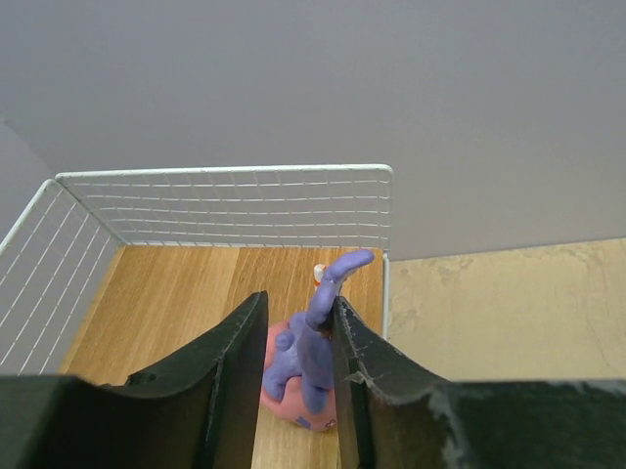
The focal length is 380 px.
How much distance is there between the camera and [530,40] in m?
0.38

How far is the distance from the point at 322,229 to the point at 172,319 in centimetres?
10.8

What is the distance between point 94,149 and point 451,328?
0.58m

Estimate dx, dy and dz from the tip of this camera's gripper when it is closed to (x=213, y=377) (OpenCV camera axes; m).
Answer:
(-0.012, 0.002, -0.077)

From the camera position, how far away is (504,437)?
0.03 meters

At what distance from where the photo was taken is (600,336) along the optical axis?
586mm

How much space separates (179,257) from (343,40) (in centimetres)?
26.3

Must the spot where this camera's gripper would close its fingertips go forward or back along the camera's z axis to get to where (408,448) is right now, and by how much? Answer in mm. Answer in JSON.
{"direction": "back", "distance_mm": 109}

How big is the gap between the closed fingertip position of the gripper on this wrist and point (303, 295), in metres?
0.08

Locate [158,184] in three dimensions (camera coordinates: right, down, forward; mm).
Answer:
(-94, -31, 223)

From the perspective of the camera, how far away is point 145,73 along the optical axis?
0.39m

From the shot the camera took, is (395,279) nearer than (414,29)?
No

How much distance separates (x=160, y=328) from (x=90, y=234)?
83 mm

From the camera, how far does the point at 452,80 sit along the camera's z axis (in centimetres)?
41.2

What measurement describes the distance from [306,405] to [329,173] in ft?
0.37

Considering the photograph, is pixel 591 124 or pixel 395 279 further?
pixel 395 279

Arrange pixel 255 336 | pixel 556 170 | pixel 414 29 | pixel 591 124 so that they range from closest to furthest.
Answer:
pixel 255 336
pixel 414 29
pixel 591 124
pixel 556 170

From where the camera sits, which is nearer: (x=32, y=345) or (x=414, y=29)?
(x=32, y=345)

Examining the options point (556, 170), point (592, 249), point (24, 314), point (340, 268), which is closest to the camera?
point (340, 268)

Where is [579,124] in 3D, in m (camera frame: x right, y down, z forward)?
(0.322, -0.140, 0.467)

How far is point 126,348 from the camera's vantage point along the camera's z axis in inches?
8.91

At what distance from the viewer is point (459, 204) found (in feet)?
1.93

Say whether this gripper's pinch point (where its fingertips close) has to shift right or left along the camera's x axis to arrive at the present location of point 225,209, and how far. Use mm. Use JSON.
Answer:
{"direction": "left", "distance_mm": 49}

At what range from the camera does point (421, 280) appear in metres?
0.68

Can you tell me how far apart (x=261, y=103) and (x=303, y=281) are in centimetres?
26.8

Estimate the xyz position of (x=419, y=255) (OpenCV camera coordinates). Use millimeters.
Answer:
(184, 33, 702)

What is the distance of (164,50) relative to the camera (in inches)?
14.69
